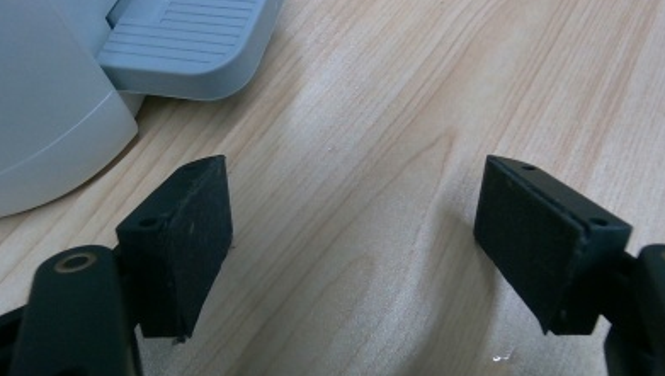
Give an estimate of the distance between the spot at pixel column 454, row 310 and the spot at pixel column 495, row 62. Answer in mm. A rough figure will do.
90
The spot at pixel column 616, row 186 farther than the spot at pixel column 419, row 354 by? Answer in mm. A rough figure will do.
21
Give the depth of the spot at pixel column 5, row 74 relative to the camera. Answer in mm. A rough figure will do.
72
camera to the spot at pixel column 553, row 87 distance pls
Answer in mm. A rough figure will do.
129
